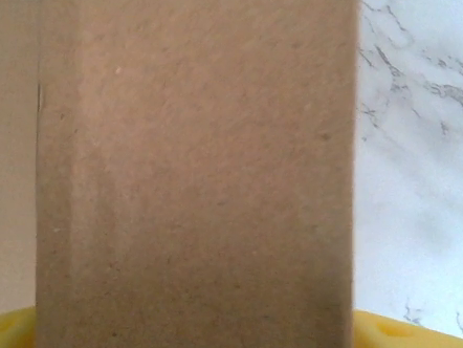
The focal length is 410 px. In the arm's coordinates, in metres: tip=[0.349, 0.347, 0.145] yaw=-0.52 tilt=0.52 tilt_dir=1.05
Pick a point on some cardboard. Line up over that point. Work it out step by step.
Cardboard: at (198, 35)
Where the gripper would land: (195, 329)
Gap right in the image ≈ 0.000 m
Gap up in the image ≈ 0.056 m
Image right, in the arm's axes = (cos(yaw), sin(yaw)) = (cos(-0.52), sin(-0.52)) = (0.868, -0.497)
Image up, in the arm's axes = (-sin(yaw), cos(yaw)) = (0.497, 0.868)
Move = gap right · image right + gap up · image up = 0.000 · (0.868, -0.497) + 0.056 · (0.497, 0.868) = (0.028, 0.049) m
Target = tip + move = (0.349, 0.347) + (0.028, 0.049) = (0.377, 0.396) m
Distance to move = √(0.028² + 0.049²) = 0.056 m
Lined up before moving (within 0.02 m)? 0.056 ≥ 0.02, so no
